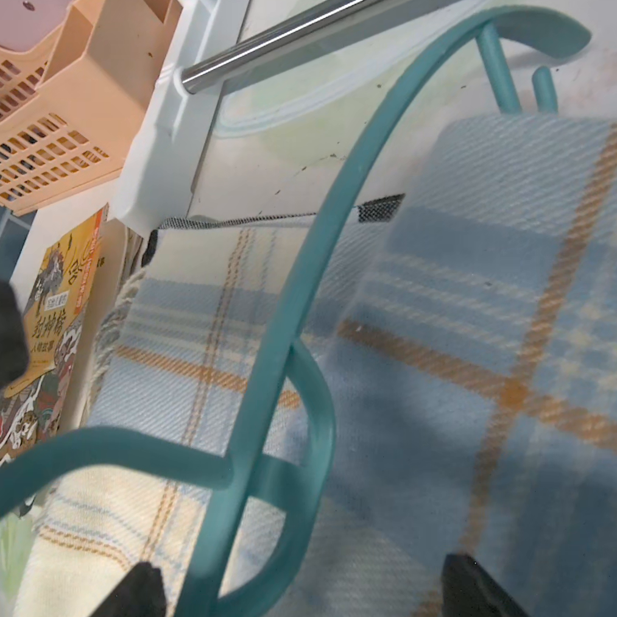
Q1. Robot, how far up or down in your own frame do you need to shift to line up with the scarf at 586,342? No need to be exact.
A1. Up: 4 centimeters

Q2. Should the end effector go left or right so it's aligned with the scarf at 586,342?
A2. Right

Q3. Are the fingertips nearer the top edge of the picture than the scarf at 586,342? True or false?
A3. False

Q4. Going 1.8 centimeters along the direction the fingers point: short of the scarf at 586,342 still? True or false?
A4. True

